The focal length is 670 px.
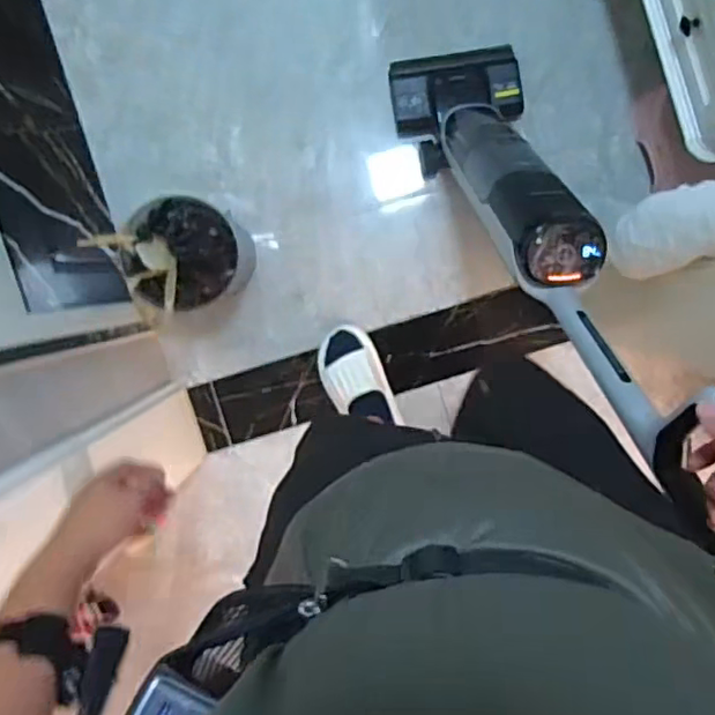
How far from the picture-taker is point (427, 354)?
150.9 cm

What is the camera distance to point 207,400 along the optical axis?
1.503 metres

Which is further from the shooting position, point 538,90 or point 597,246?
point 538,90

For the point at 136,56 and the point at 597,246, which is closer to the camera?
the point at 597,246

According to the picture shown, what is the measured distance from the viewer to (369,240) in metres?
1.453

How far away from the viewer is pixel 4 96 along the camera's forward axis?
59.58 inches

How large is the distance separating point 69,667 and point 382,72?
1245 millimetres

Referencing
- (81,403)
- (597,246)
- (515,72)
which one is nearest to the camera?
(597,246)

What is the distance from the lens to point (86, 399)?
1.075 metres

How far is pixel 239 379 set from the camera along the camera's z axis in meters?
1.503

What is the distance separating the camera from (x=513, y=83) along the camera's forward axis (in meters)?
1.363

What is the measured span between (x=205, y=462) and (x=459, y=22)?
1.115m

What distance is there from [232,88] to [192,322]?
1.726 feet

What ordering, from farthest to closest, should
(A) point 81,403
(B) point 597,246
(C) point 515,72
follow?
(C) point 515,72 → (A) point 81,403 → (B) point 597,246

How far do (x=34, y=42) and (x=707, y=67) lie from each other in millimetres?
1398

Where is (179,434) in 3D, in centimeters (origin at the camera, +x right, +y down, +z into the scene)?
(-37.2, 15.7, 148.7)

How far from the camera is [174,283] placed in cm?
116.0

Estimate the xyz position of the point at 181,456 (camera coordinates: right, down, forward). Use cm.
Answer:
(-36.7, 20.3, 149.0)

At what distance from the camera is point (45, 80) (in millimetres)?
1530

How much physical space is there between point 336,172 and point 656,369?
2.762ft

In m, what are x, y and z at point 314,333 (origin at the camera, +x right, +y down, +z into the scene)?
(-0.090, -0.059, 1.490)

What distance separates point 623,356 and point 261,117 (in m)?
0.986

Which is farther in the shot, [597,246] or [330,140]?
[330,140]
